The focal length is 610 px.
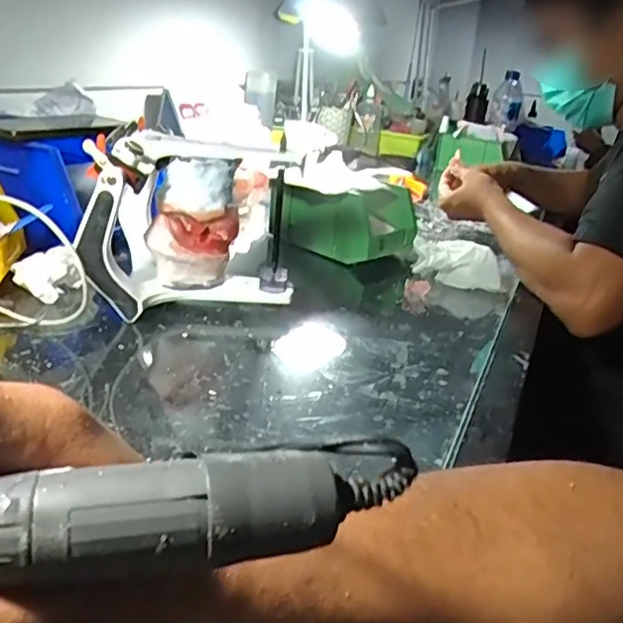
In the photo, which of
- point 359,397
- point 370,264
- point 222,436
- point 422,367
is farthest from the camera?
point 370,264

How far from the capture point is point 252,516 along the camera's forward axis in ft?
0.494

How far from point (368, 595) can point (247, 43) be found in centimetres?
130.8

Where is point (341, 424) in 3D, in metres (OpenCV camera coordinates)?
(0.021, 0.078, 0.420)

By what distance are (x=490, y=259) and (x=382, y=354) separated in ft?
0.853

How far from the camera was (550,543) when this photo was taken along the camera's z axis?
25.3cm

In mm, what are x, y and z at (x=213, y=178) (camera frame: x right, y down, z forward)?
(-83, -113, 518)

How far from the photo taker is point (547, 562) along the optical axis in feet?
0.808

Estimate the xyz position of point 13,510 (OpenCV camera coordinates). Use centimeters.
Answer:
(-6.7, 4.5, 13.7)

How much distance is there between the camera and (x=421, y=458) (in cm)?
39.0

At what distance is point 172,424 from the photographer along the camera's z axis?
402 millimetres

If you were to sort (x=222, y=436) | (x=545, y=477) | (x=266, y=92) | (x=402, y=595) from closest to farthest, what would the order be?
1. (x=402, y=595)
2. (x=545, y=477)
3. (x=222, y=436)
4. (x=266, y=92)

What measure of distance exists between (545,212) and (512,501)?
0.956 m

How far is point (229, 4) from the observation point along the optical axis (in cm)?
127.0

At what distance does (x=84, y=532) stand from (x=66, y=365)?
1.111ft

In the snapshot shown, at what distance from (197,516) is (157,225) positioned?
41.3cm

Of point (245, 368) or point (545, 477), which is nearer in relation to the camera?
point (545, 477)

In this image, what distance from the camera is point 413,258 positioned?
2.467ft

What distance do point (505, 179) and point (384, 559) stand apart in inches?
38.42

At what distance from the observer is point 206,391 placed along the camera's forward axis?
1.436 feet

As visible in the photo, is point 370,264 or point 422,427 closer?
point 422,427

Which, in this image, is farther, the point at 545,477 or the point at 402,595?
the point at 545,477

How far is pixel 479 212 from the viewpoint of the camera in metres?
0.857
